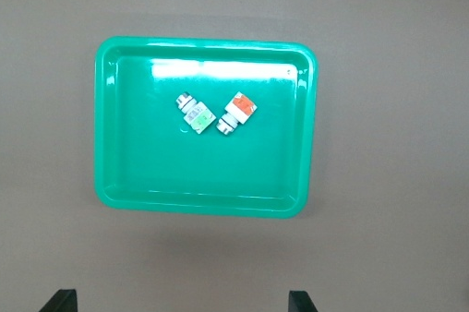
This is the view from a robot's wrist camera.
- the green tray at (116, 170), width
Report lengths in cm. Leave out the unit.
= 33.1
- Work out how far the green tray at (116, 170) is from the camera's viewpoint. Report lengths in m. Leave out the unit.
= 0.584
